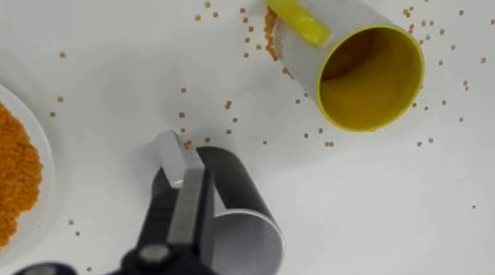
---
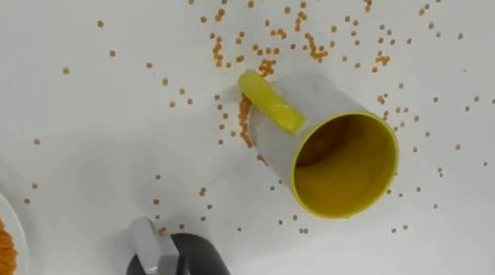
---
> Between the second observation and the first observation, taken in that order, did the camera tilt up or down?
down
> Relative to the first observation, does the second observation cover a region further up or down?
up
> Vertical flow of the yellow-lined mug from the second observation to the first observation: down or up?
up
